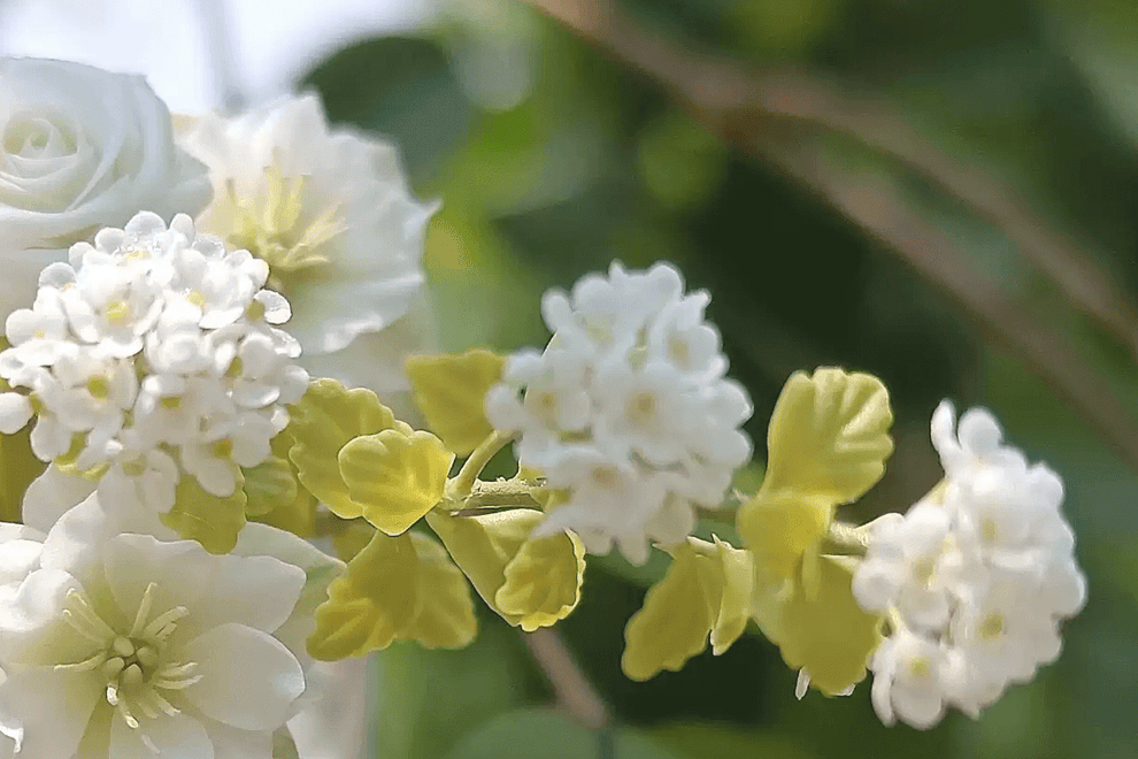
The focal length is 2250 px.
Range to the miniature flower arrangement @ <256, 459>, in meters? Estimated at 0.085 m.
camera to the flower bud cluster @ <969, 579> distance pls
I need it in meters. Its depth is about 0.086 m.
distance from camera to the surface at <581, 426>, in meters? Its depth is about 0.083 m.
Please report the distance between the lens and the surface at <38, 76>. I need it in meters. 0.097 m or so.
